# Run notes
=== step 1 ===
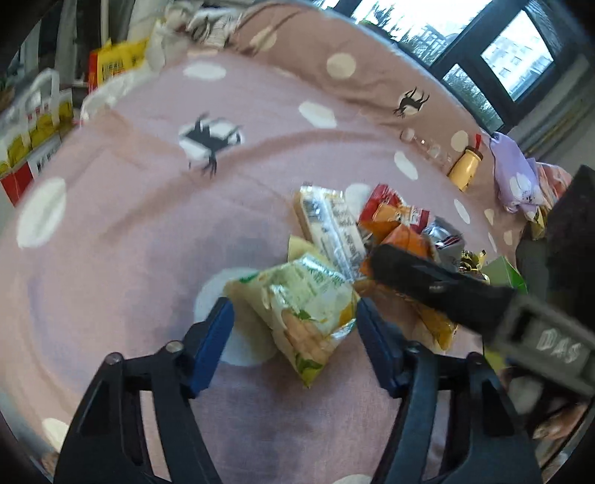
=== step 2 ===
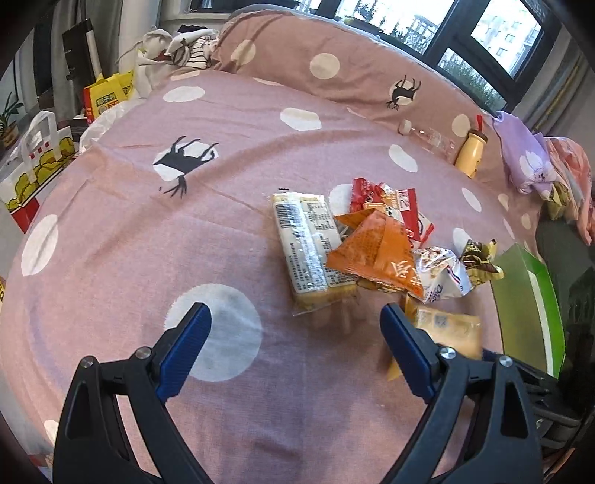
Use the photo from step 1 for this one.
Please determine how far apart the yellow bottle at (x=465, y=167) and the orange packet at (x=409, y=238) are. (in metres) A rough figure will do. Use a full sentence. The straight-line distance between the yellow bottle at (x=465, y=167) and the orange packet at (x=409, y=238) is 0.55 meters.
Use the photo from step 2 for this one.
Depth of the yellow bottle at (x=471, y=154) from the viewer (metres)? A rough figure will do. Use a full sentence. The range from the camera to the yellow bottle at (x=471, y=154) is 0.46 meters.
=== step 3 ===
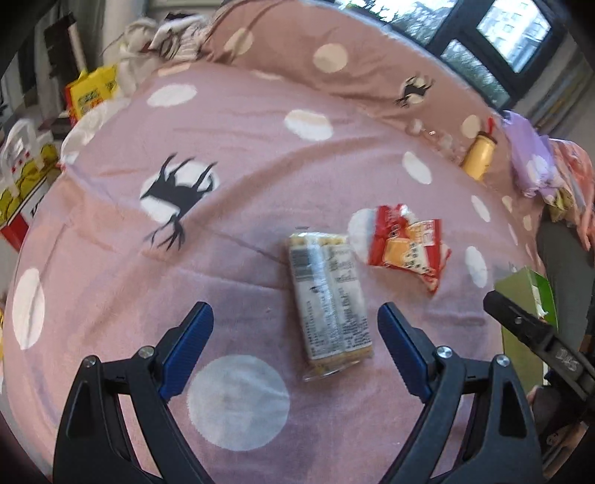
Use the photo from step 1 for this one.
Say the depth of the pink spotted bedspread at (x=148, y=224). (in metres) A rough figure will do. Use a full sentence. Relative to the camera, the pink spotted bedspread at (x=148, y=224) sits at a depth of 0.14 meters.
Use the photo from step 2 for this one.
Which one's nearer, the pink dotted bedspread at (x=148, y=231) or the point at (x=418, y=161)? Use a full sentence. Comparing how far the pink dotted bedspread at (x=148, y=231) and the point at (x=418, y=161) are from the camera, the nearer is the pink dotted bedspread at (x=148, y=231).
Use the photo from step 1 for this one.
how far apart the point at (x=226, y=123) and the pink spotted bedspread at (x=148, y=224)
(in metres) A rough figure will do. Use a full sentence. The distance separating the point at (x=226, y=123) and the pink spotted bedspread at (x=148, y=224) is roughly 0.15 meters.
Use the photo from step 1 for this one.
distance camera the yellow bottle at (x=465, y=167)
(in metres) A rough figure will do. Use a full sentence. The depth of the yellow bottle at (x=465, y=167) is 0.51 meters.
